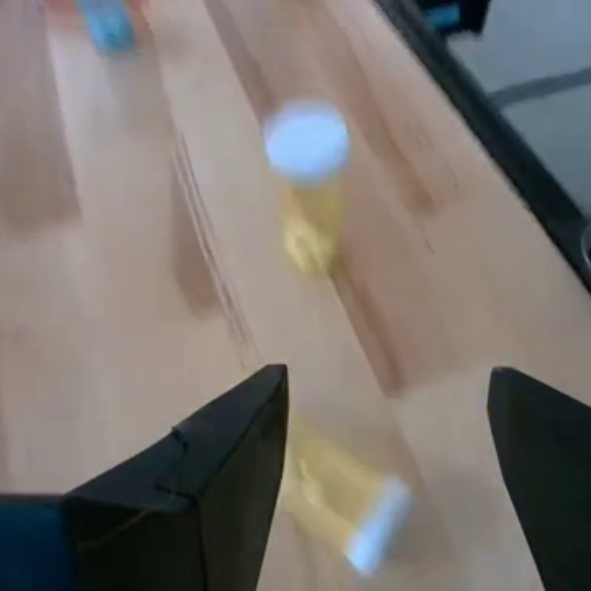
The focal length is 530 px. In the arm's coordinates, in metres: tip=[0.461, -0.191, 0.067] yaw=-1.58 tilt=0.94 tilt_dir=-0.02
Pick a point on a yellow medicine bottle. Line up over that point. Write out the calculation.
Yellow medicine bottle: at (334, 490)
Where the gripper would land: (381, 485)
Gap right in the image ≈ -0.015 m
Gap up in the image ≈ 0.000 m
Image right, in the arm's axes = (cos(yaw), sin(yaw)) = (cos(-1.58), sin(-1.58)) = (-0.009, -1.000)
Image up, in the arm's axes = (-sin(yaw), cos(yaw)) = (1.000, -0.009)
Move = gap right × image right + gap up × image up = -0.015 × (-0.009, -1.000) + 0.000 × (1.000, -0.009) = (0.000, 0.015) m
New position = tip + move = (0.461, -0.191) + (0.000, 0.015) = (0.461, -0.176) m
Distance to move = √(0.000² + 0.015²) = 0.015 m
Lined up already (within 0.02 m)? 0.015 < 0.02, so yes
